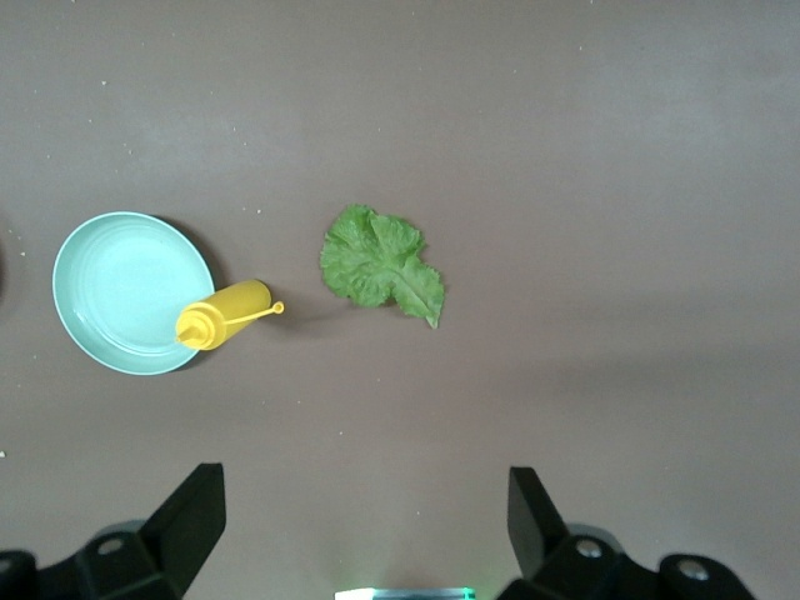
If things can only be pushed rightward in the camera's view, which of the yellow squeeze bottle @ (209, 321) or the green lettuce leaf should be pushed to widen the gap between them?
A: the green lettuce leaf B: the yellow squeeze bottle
A: the green lettuce leaf

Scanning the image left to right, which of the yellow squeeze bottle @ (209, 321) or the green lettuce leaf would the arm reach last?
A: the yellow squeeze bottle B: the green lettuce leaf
B: the green lettuce leaf

